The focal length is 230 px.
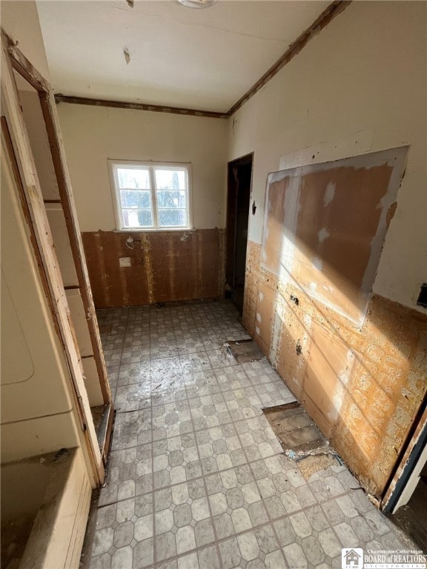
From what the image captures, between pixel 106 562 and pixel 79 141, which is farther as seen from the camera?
pixel 79 141

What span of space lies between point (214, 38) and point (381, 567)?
11.6ft

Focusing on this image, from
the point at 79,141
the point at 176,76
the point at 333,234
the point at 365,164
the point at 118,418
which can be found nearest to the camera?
the point at 365,164

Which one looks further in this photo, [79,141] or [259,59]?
[79,141]

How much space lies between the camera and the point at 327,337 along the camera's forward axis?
5.70 ft

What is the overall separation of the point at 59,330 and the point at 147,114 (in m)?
3.39

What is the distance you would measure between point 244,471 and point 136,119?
416cm

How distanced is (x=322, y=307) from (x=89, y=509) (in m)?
2.02

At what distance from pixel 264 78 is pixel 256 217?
1.35 metres

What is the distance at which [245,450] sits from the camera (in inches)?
67.6

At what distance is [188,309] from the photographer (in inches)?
155

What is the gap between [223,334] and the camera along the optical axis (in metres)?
3.18

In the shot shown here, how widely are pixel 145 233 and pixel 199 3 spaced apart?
2.59 m

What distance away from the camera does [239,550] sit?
123cm

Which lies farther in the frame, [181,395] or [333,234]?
[181,395]

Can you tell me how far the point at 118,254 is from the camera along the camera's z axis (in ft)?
12.0

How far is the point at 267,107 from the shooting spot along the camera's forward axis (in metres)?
2.30

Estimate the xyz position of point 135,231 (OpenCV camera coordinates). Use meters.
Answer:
(-1.24, -0.84, 3.60)

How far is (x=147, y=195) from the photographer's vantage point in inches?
141

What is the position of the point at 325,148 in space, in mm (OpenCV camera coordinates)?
(795, -963, 1612)

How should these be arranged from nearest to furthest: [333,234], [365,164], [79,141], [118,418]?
[365,164] → [333,234] → [118,418] → [79,141]

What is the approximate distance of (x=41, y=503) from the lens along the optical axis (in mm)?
1094

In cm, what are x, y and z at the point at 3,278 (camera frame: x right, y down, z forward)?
(-79, -2, 86)
